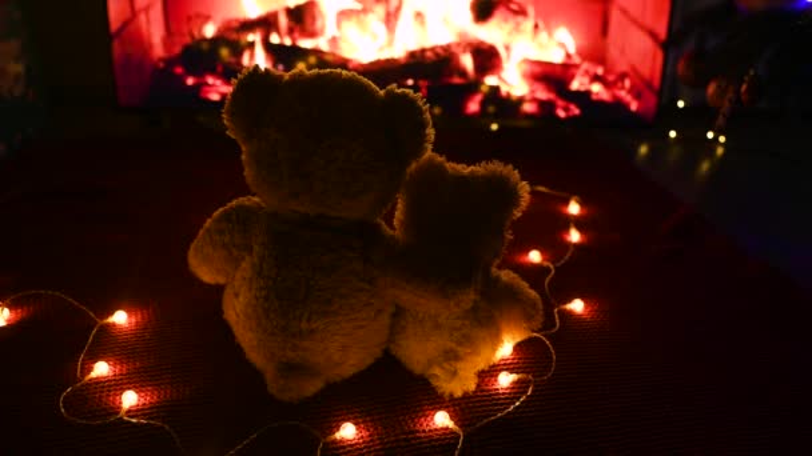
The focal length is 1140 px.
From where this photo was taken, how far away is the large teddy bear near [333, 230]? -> Approximately 101.8 cm
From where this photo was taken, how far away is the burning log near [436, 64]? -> Approximately 185.7 cm
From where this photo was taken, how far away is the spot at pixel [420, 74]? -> Approximately 185.4 cm
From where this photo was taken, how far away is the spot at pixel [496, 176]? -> Approximately 99.0 cm
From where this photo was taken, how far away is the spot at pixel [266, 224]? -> Approximately 103.2 cm
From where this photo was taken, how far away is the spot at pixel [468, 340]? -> Approximately 105.8 cm
